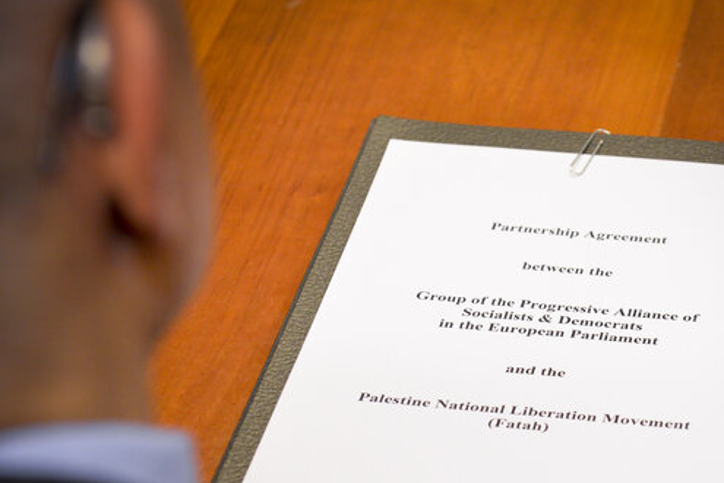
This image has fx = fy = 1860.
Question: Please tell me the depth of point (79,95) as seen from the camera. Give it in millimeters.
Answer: Roughly 561 millimeters from the viewpoint.

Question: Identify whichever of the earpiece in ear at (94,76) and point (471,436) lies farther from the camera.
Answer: I think point (471,436).

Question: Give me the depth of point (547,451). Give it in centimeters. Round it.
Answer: I'd say 79 centimeters.

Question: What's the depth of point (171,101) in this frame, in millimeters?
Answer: The depth is 583 millimeters.

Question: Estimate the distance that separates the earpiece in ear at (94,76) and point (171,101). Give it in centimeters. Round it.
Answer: I get 3 centimeters.

